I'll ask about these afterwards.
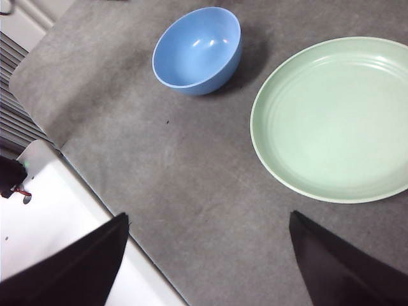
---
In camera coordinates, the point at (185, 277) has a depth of 0.333 m.
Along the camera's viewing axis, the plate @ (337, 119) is 0.335 m out.
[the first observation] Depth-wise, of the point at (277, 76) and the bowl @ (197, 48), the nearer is the point at (277, 76).
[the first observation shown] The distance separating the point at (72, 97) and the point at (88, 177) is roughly 0.188 m.
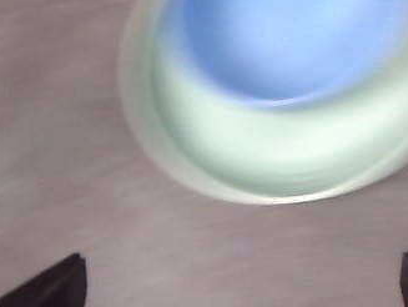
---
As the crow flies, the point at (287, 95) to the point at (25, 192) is 0.180 m.
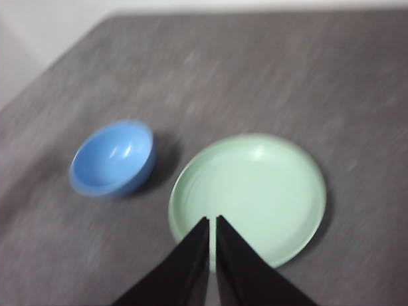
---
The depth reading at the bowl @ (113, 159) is 0.517 m.
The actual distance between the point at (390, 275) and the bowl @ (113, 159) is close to 0.423 m.
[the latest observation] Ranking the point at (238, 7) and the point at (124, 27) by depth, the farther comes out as the point at (124, 27).
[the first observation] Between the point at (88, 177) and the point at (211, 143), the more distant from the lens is the point at (88, 177).
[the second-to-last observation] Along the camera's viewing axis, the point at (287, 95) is 0.331 m out.
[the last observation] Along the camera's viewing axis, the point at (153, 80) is 0.646 m out.
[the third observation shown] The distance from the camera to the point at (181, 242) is 0.098 m.
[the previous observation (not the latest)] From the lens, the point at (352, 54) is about 0.332 m away.
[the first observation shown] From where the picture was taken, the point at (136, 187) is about 0.410 m away.
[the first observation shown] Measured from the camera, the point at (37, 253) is 0.433 m away.
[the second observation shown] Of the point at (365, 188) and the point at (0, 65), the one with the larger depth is the point at (0, 65).
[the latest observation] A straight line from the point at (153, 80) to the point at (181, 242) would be 0.587 m long.
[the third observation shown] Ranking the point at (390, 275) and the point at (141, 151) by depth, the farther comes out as the point at (141, 151).
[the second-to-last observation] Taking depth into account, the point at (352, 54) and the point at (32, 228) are 0.226 m apart.
